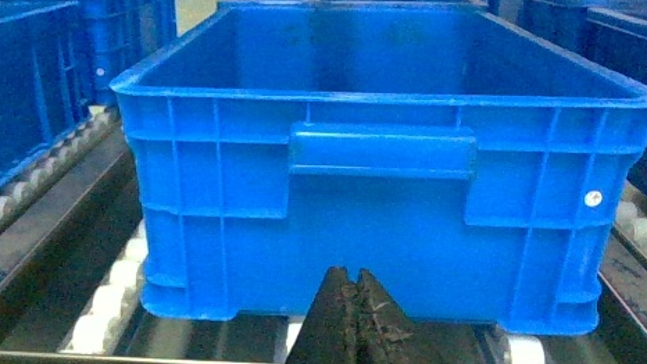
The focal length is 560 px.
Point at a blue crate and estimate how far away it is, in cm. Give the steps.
Position in the image: (426, 146)
Edge pixels: (133, 152), (626, 175)
Span in pixels = √((626 − 133)² + (175 − 152)²) = 494 px
Real span ≈ 28.8 cm
Depth = focal length × real span / span in pixels = 560 × 28.8 / 494 = 32.6 cm
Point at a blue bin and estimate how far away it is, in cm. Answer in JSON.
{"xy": [544, 7], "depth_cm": 76.7}
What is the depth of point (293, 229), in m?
0.34
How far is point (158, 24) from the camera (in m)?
0.97
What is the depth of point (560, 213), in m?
0.33
